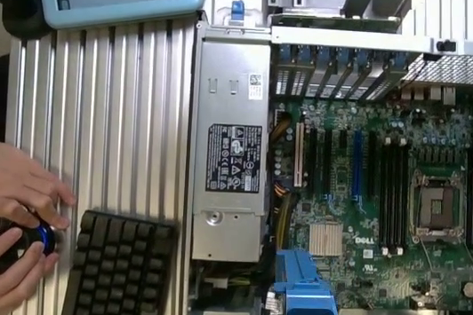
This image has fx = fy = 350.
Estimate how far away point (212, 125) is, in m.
0.329
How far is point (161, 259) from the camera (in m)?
0.453
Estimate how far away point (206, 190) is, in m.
0.327
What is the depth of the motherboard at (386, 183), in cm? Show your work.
Real size ≈ 28.7 cm
Opposite edges: (386, 100), (386, 308)
Size in pixels = 308 - 100 = 208 px
Depth = focal length * real size / size in pixels = 350 * 28.7 / 208 = 48.3 cm
